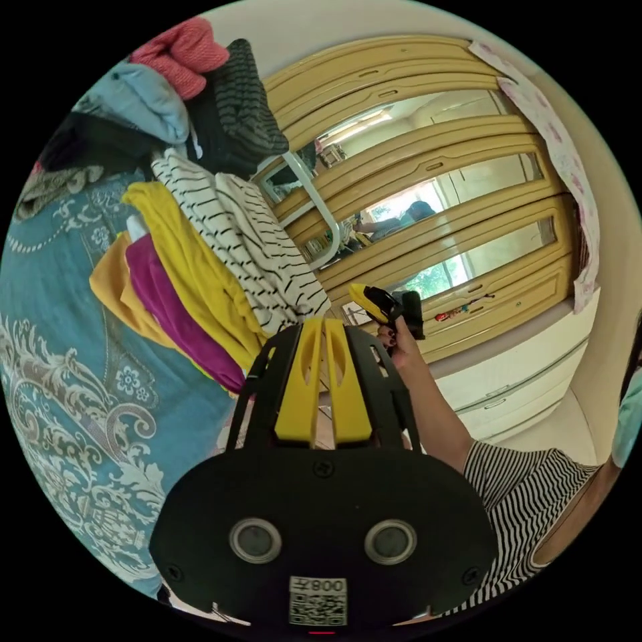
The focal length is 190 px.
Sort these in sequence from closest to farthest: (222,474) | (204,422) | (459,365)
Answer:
(222,474), (204,422), (459,365)

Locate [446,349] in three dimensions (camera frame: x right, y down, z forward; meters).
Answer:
(0.890, 0.160, 1.190)

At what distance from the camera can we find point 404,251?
3.010 ft

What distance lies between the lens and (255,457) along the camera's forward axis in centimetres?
4.9

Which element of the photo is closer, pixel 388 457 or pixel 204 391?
pixel 388 457

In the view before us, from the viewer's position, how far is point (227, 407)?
1.026ft

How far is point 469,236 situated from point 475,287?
12.63 inches

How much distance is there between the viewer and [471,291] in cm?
95.8

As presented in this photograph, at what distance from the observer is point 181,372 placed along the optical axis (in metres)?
0.263

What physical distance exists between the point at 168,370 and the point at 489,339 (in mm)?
1707

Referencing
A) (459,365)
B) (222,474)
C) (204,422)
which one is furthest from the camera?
(459,365)

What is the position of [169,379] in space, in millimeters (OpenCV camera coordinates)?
(-252, 85, 240)

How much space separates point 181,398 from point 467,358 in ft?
5.150

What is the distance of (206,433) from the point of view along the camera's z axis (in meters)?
0.259

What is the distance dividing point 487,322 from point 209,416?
154.2 centimetres

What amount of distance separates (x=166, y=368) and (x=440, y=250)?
1.254 m

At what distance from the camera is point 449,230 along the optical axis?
0.830 meters

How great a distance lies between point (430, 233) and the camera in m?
0.866

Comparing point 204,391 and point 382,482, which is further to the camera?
point 204,391

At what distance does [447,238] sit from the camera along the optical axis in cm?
86.5

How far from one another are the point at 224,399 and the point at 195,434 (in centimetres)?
8.7

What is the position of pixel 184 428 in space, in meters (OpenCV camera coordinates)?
(-0.224, 0.163, 0.229)

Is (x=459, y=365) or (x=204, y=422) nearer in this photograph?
(x=204, y=422)
